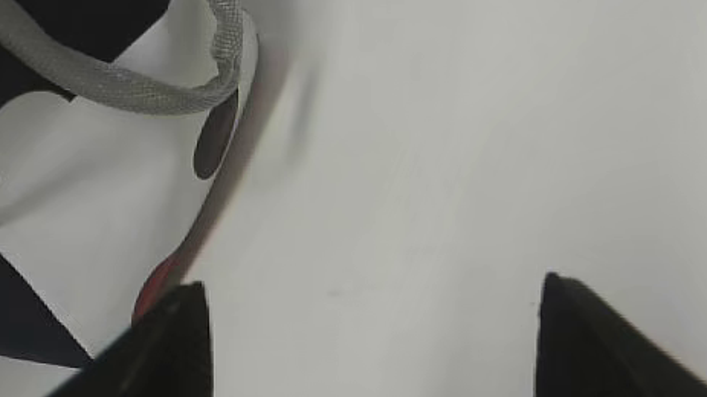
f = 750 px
Query: 4.6 inches forward along the gripper axis — would that still leave it short of the handle seen at x=118, y=90? (Y/N)
Result: Y.
Query: To get my fingers lined up with the handle seen at x=118, y=90, which way and how far do I move sideways, in inches?
Result: Left: 3.9 inches.
